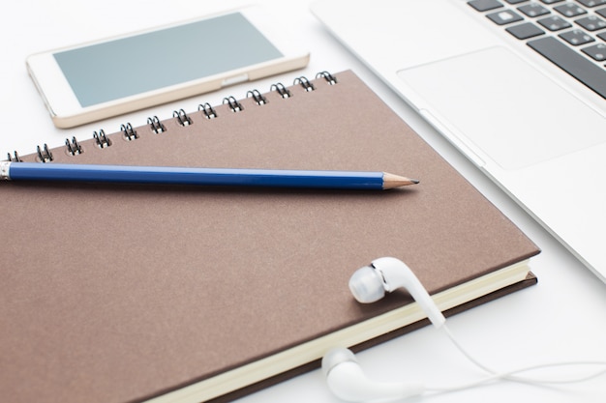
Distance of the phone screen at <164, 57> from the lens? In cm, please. 41.6 cm
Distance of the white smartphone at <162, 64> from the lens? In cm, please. 41.2 cm
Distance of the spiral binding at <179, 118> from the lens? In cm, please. 37.8 cm
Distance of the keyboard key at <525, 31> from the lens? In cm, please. 42.8 cm
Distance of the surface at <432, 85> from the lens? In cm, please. 40.3 cm
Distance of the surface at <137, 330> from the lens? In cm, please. 30.4 cm
